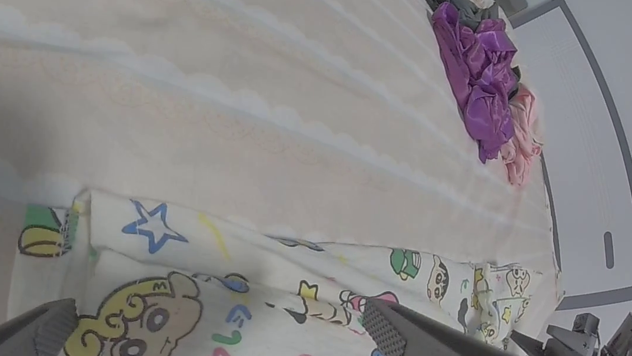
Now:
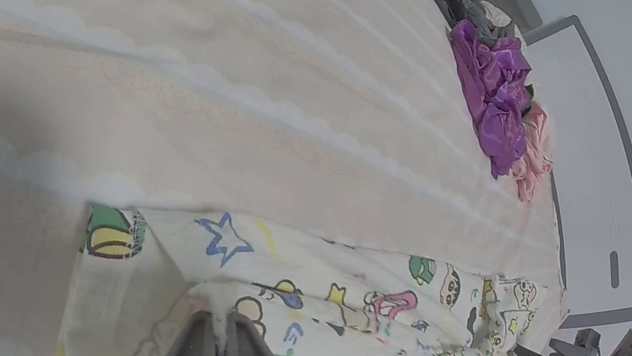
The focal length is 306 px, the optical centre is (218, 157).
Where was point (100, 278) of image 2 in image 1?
[33, 279]
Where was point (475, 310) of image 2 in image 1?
[465, 301]
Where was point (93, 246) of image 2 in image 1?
[24, 246]
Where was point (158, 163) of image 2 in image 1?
[102, 161]
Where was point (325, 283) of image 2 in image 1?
[293, 280]
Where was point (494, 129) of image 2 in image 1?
[480, 113]
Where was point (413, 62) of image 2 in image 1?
[392, 46]
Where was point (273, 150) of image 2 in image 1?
[232, 141]
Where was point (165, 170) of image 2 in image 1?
[109, 168]
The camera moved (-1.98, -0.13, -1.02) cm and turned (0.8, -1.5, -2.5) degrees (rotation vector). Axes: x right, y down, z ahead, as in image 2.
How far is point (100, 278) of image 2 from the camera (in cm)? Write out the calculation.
In image 1: (33, 279)
Lens distortion: too large to triangulate
Depth by eye ≈ 10.6 cm
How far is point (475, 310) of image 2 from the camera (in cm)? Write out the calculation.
In image 1: (465, 301)
Lens distortion: too large to triangulate
Depth by eye ≈ 23.7 cm
